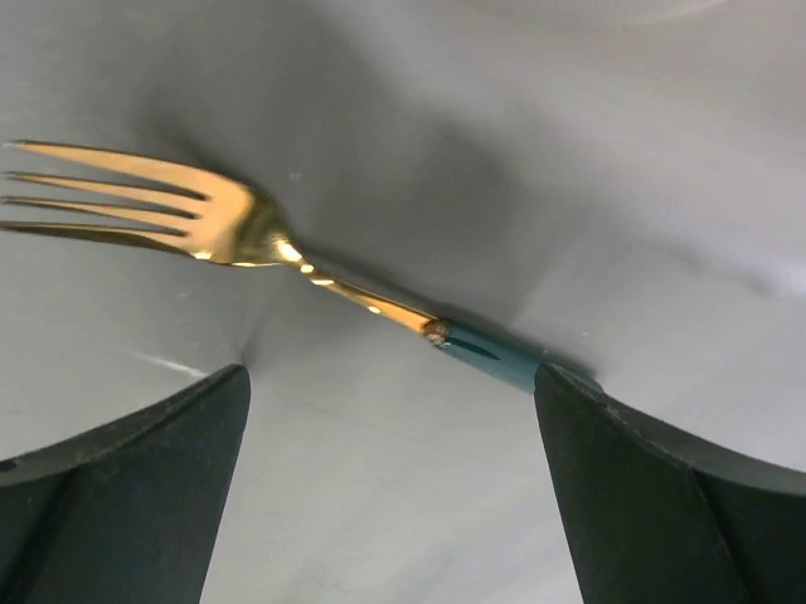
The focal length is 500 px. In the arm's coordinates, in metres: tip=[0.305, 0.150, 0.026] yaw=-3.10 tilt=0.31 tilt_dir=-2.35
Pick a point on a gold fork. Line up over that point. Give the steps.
Gold fork: at (214, 219)
Spot straight below the gripper: (381, 343)
Gap right in the image ≈ -0.041 m
Gap up in the image ≈ 0.051 m
Image right, in the arm's axes = (cos(yaw), sin(yaw)) = (cos(-3.10), sin(-3.10)) = (-0.999, -0.042)
Image up, in the arm's axes = (-sin(yaw), cos(yaw)) = (0.042, -0.999)
Move = gap right × image right + gap up × image up = -0.041 × (-0.999, -0.042) + 0.051 × (0.042, -0.999) = (0.043, -0.049) m
New position = tip + move = (0.305, 0.150) + (0.043, -0.049) = (0.348, 0.101) m
Length of the move = √(0.043² + (-0.049)²) = 0.065 m
Lined up to begin with (within 0.02 m)? 0.065 ≥ 0.02, so no
